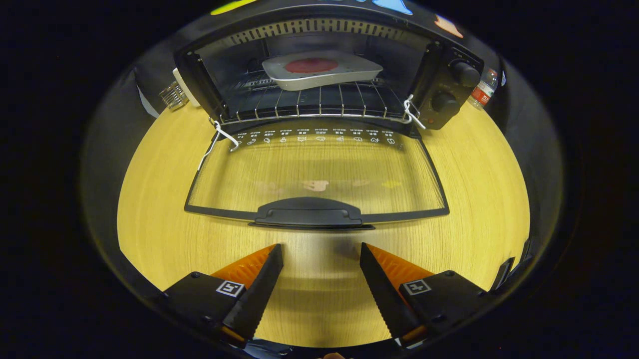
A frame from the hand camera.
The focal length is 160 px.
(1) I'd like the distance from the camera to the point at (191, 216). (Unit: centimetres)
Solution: 15.9 cm
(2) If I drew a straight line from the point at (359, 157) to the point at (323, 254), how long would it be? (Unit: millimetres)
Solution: 130 mm
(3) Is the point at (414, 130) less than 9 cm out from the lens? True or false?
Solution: false
